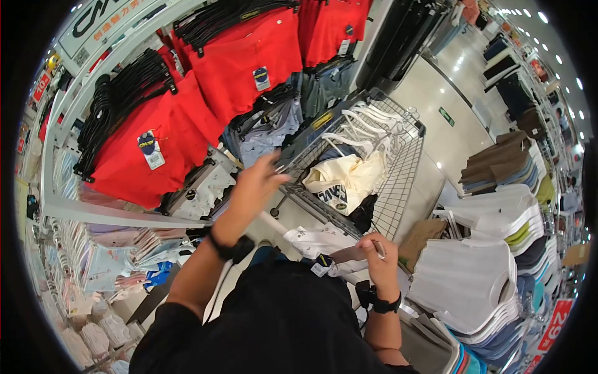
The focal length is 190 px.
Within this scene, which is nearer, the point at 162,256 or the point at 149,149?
the point at 149,149

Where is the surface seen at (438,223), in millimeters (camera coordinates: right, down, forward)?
(962, 272, 1140)

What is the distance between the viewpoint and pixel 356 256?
0.352 metres

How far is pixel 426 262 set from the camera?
948mm

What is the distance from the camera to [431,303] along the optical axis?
724 millimetres

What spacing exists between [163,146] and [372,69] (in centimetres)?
168.1

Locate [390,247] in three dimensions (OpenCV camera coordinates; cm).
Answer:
(14.6, 10.8, 30.0)

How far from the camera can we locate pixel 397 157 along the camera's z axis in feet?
3.370

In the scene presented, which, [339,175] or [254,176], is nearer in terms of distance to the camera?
[254,176]

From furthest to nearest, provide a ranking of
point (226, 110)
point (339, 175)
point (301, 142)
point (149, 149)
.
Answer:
point (301, 142) > point (339, 175) > point (226, 110) > point (149, 149)

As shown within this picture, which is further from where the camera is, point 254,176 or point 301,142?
point 301,142

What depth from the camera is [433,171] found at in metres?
1.576

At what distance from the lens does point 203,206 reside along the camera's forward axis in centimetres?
72.0

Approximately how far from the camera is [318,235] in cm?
50.2

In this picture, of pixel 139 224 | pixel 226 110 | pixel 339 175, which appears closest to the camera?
pixel 226 110

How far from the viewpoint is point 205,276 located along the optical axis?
29.0 cm

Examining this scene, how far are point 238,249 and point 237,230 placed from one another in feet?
0.208

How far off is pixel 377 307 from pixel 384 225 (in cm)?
46.8

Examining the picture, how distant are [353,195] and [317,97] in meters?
0.487

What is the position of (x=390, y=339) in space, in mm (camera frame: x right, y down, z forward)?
(189, 345, 295)

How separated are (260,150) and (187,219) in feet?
1.419

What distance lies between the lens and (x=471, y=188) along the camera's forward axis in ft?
4.074

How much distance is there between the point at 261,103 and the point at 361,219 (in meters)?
0.652
